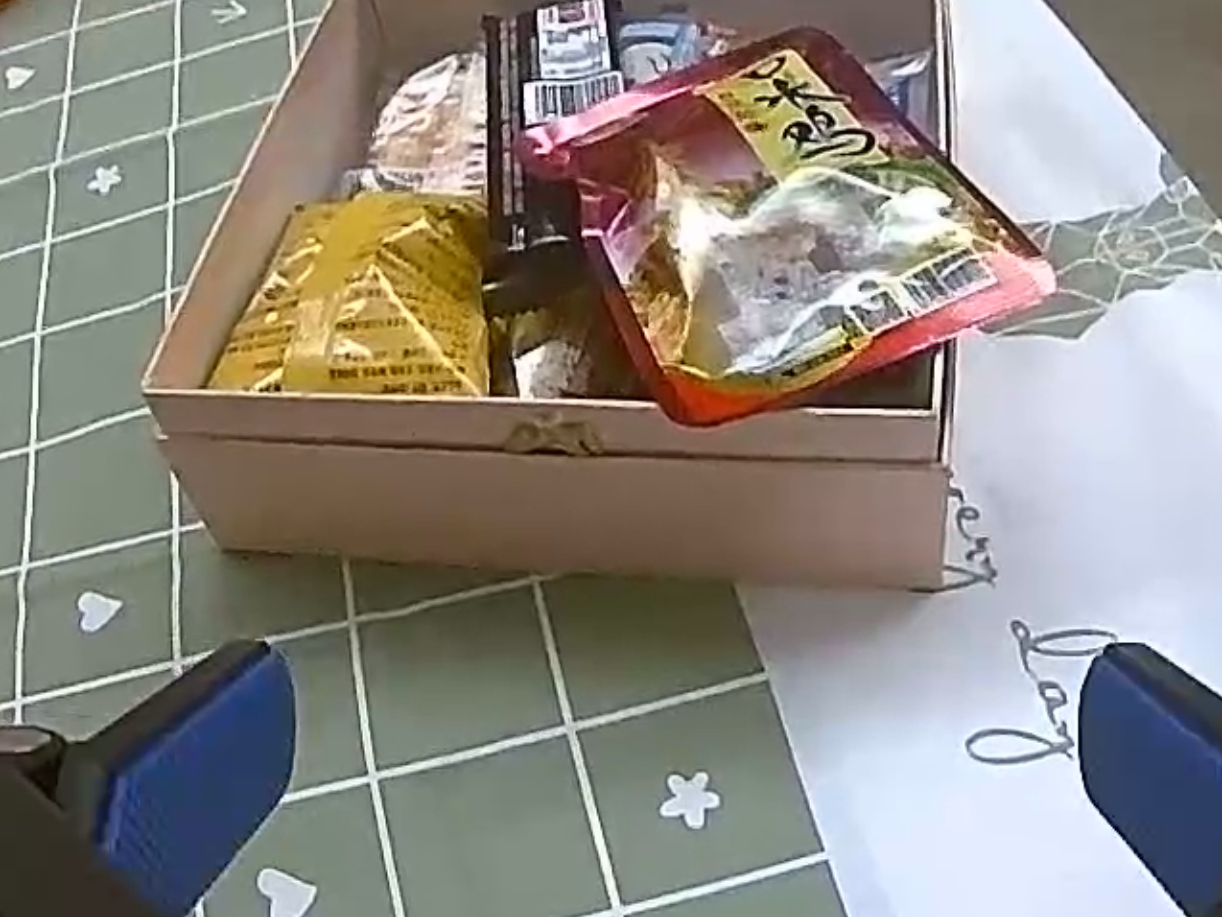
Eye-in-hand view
[request] Which is longer, physically speaking: the red snack packet located at column 779, row 227 or the yellow packet located at column 367, row 304?
A: the yellow packet
B: the red snack packet
[reply] B
[request] The red snack packet located at column 779, row 227 is the destination. Which way should the open pink cardboard box located at column 568, row 497 be pushed: left or right?
A: right
B: left
[reply] A
[request] Compared to the yellow packet located at column 367, row 304, is the open pink cardboard box located at column 568, row 497 more to the left or to the right in this photo?
A: left
B: right
[reply] B
[request] When the black bar is moved to the red snack packet located at column 779, row 227, does it go right or left in the photo?
A: right
B: left
[reply] A
[request] On the screen, which way vertically is the open pink cardboard box located at column 568, row 497 from the red snack packet located at column 779, row 227? Up or down?
A: down
B: up
[reply] A
